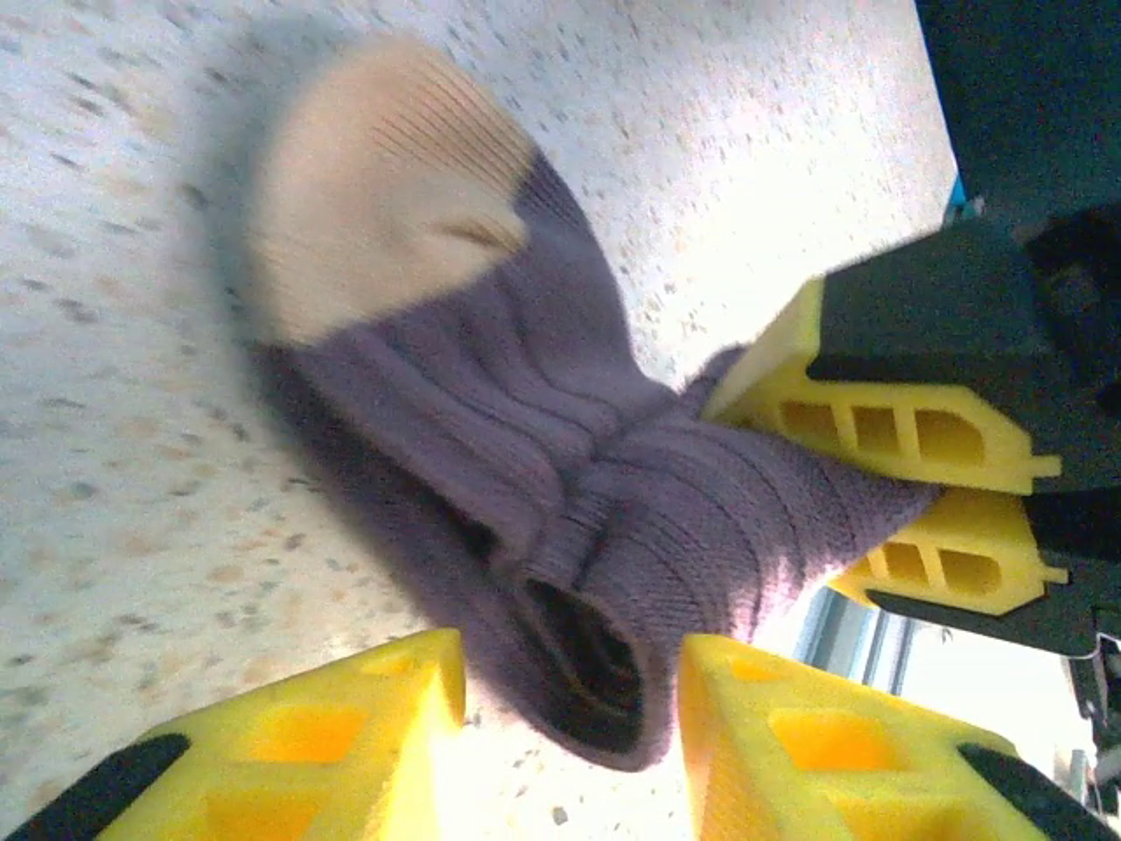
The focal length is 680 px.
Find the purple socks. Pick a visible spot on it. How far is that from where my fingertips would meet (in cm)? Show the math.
Where the fingertips would meet: at (569, 670), depth: about 9.3 cm
Purple socks: at (526, 456), depth: about 11.5 cm
Forward = object depth - fingertip depth = 11.5 - 9.3 = 2.2 cm
Right of the fingertips: about -0.7 cm
Down from the fingertips: about -2.8 cm
Distance = sqrt(forward^2 + right^2 + down^2) = sqrt(2.2^2 + (-0.7)^2 + (-2.8)^2) = 3.6 cm
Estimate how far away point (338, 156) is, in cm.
11.6
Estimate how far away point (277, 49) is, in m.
0.112
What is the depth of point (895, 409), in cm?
11.3
